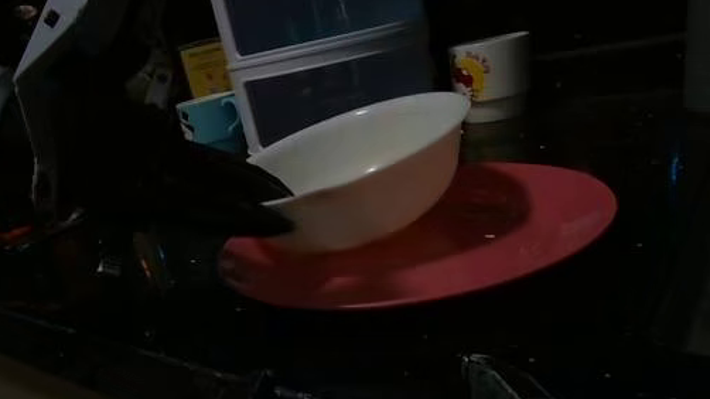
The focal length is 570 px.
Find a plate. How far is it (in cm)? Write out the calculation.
Pixel: (505, 221)
Edges: (252, 297), (606, 186)
Size in pixels = sqrt((606 - 252)^2 + (297 - 186)^2) = 371 px
Actual size ≈ 18.1 cm
Distance from the camera = focal length * actual size / size in pixels = 570 * 18.1 / 371 = 27.8 cm
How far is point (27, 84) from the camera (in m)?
0.208
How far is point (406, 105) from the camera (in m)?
0.352
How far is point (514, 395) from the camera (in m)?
0.087
